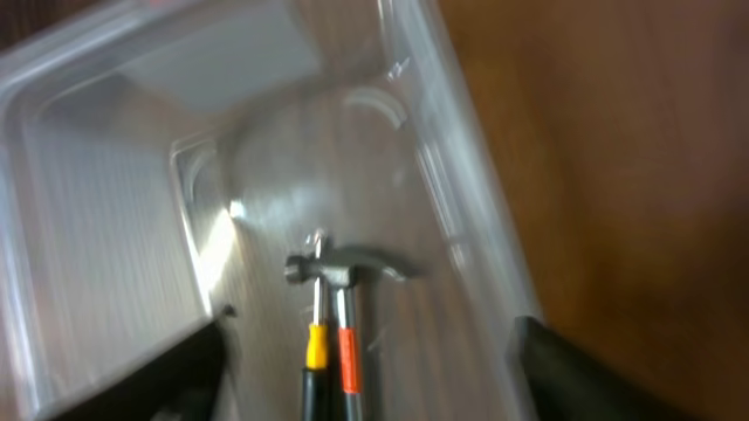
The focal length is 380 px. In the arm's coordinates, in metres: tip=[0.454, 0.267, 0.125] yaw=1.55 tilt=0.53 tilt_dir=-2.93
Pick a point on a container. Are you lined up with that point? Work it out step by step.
Container: pixel (225, 124)
Where the gripper would land: (401, 288)
Error right in the image ≈ -0.109 m
Error up in the image ≈ 0.099 m
Image right, in the arm's axes = (cos(yaw), sin(yaw)) = (cos(1.55), sin(1.55)) = (0.021, 1.000)
Image up, in the arm's axes = (-sin(yaw), cos(yaw)) = (-1.000, 0.021)
Move = error right × image right + error up × image up = -0.109 × (0.021, 1.000) + 0.099 × (-1.000, 0.021) = (-0.101, -0.107) m
Target = tip + move = (0.454, 0.267) + (-0.101, -0.107) = (0.353, 0.160) m
Distance to move = √((-0.101)² + (-0.107)²) = 0.147 m
Lined up (within 0.02 m)? 0.147 ≥ 0.02, so no
